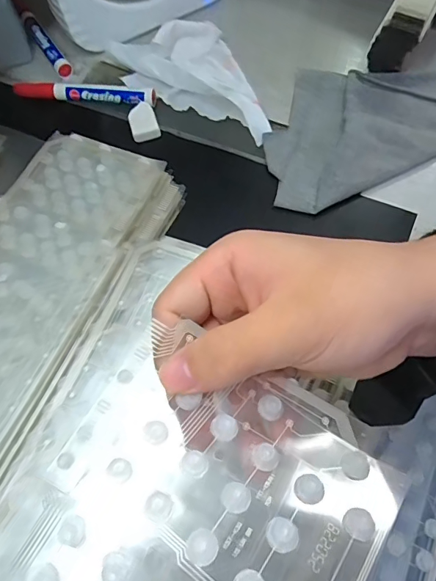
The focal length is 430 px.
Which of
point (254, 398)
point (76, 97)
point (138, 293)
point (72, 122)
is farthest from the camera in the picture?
point (72, 122)

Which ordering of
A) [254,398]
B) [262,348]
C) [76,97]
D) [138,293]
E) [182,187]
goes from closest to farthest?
[262,348] → [254,398] → [138,293] → [182,187] → [76,97]

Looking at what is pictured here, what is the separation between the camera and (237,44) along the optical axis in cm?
45.9

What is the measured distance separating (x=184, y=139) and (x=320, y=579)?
14.55 inches

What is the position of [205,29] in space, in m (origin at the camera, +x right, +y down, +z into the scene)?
(-0.013, -0.262, 0.435)

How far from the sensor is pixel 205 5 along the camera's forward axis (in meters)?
0.483

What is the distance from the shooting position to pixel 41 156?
1.191 feet

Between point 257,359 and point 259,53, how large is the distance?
0.410 meters

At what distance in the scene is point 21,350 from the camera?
0.291 m

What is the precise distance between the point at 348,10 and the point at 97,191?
0.370m

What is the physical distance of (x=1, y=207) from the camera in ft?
1.125

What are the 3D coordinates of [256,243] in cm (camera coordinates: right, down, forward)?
(1.6, -1.9, 18.0)

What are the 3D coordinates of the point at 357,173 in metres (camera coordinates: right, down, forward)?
(0.118, -0.100, 0.368)

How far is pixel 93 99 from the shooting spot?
42.6cm

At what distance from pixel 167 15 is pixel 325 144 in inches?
9.17

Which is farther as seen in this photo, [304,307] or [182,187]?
[182,187]

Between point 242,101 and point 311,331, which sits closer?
point 311,331

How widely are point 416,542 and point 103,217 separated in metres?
0.305

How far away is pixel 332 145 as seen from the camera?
0.402 m

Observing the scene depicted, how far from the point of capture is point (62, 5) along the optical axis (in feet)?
1.359

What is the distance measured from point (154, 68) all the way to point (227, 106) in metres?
0.090

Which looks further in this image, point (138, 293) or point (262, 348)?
point (138, 293)

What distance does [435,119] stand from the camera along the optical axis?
39.5 cm
